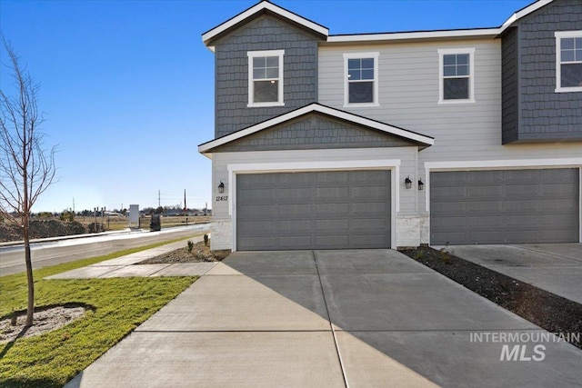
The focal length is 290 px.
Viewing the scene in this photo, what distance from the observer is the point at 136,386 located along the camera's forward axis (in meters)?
2.83

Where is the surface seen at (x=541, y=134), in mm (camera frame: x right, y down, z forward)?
(7991, -1885, 9359)

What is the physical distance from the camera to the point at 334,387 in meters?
2.76

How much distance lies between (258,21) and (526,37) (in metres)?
8.82

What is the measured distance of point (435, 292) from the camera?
5.28m

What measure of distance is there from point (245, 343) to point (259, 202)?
5.96 m

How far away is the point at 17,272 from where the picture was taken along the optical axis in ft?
29.2

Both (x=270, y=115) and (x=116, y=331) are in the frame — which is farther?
(x=270, y=115)

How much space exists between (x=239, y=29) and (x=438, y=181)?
8725 mm

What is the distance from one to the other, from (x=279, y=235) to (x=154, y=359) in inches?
241

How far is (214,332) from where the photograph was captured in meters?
3.86

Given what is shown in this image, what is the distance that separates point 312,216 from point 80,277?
6195mm

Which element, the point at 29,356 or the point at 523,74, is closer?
the point at 29,356

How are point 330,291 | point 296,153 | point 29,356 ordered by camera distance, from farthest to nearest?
point 296,153, point 330,291, point 29,356

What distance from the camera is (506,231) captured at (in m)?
9.85

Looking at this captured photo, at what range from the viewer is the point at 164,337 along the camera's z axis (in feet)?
12.3

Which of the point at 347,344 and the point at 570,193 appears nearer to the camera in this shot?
the point at 347,344

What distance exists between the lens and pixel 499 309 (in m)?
4.48

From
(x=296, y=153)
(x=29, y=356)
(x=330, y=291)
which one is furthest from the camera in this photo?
(x=296, y=153)

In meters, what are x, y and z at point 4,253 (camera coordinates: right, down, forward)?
(-13.30, 2.74, 13.60)

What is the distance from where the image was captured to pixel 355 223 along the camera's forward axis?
915 cm

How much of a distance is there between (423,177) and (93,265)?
10606mm

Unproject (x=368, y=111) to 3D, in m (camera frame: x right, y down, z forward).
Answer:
(2.76, -2.93, 10.41)
